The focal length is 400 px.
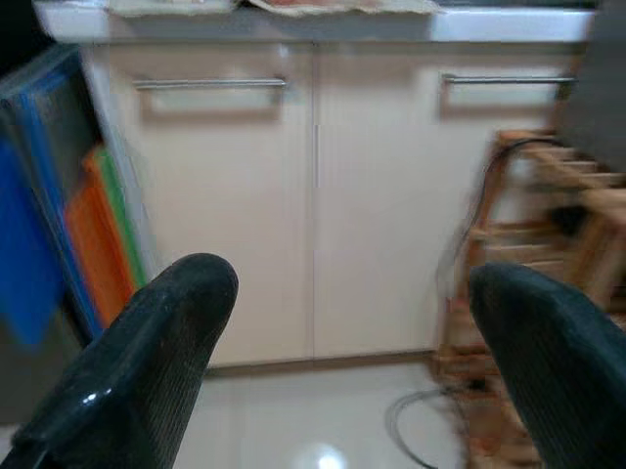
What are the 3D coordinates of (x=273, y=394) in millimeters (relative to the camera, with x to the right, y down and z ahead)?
(-101, 358, 913)

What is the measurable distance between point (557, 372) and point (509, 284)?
0.85 inches

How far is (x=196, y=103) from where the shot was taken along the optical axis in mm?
553

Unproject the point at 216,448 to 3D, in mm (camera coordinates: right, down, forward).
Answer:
(-210, 438, 826)

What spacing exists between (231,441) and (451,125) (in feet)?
2.467

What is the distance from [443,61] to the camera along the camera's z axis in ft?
1.870

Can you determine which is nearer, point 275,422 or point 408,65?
point 408,65

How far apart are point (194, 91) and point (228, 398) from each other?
2.198ft

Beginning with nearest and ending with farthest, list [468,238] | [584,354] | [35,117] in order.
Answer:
[584,354] < [35,117] < [468,238]

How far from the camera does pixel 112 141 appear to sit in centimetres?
56.1

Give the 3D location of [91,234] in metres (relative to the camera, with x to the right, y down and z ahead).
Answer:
(-0.341, -0.007, 0.597)

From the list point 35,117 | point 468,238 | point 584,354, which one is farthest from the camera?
point 468,238

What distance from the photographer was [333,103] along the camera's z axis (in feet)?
1.922

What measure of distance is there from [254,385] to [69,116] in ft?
2.205

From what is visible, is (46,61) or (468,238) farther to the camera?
(468,238)

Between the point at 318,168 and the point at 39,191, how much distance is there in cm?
38.5

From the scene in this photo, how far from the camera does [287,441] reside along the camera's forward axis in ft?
2.752

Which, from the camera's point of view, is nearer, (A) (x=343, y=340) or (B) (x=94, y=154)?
(B) (x=94, y=154)

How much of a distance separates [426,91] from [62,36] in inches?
19.09

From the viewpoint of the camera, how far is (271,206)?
671 mm

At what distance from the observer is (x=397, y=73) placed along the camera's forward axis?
1.880 ft

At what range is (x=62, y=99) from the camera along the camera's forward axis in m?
0.509

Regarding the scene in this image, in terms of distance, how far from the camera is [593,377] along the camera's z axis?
0.202 feet
